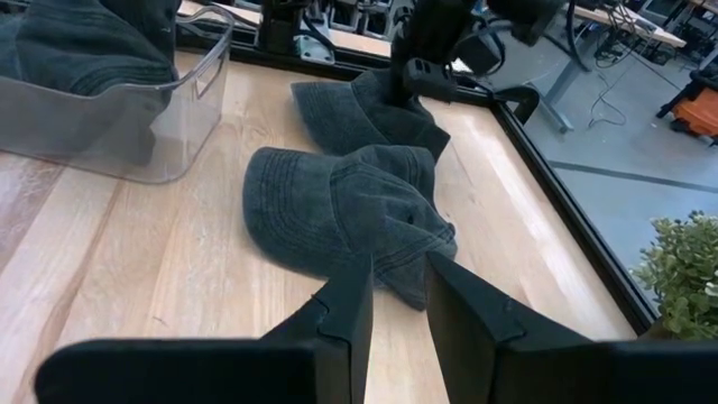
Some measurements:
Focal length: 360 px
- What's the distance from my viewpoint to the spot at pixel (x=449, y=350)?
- 3 inches
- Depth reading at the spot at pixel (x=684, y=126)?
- 130 inches
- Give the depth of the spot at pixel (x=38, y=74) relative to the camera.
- 11 inches
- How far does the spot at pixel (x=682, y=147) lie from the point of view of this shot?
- 121 inches
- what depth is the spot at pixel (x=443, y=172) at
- 18 inches
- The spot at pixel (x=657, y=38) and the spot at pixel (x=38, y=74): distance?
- 116 inches
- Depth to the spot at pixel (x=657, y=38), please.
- 86 inches
